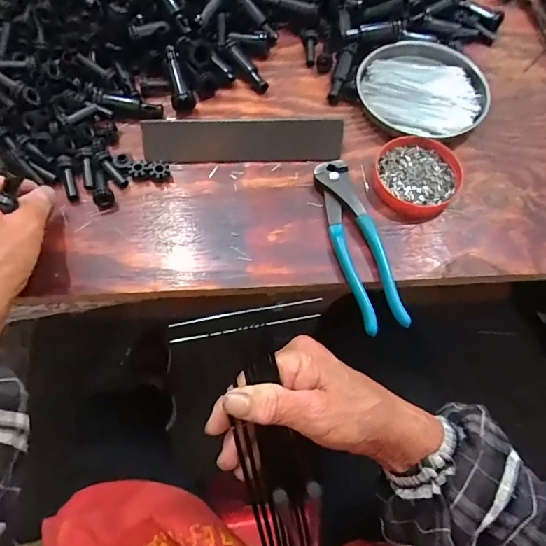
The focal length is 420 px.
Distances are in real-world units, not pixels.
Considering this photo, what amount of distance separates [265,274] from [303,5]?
0.32 m

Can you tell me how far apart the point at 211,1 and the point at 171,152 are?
0.622ft

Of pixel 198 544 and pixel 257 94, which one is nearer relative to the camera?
pixel 198 544

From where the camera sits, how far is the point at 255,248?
0.38m

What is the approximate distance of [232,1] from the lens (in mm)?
463

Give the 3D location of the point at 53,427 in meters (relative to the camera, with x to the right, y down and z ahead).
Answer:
(-0.555, 0.390, 1.068)

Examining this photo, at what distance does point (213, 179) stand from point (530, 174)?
0.31 meters

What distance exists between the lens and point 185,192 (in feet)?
1.32

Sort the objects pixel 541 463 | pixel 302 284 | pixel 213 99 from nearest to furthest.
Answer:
1. pixel 302 284
2. pixel 213 99
3. pixel 541 463

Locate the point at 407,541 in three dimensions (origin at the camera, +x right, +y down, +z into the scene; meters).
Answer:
(0.095, 0.190, 0.299)

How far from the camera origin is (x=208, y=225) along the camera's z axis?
15.28 inches

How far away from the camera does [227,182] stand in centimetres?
40.4

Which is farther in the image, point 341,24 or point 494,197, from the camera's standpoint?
point 341,24

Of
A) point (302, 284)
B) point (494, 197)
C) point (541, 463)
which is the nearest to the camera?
point (302, 284)

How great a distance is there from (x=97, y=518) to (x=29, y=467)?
76.5cm

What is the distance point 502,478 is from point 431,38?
0.46 m

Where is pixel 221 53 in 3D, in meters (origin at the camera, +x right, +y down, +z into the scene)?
(-0.057, -0.242, 0.467)

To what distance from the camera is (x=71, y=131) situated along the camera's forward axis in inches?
15.58

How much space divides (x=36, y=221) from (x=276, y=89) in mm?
281

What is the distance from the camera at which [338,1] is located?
0.48m

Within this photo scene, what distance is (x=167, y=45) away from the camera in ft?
1.46

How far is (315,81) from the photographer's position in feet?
1.54

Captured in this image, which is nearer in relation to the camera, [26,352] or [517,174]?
[517,174]
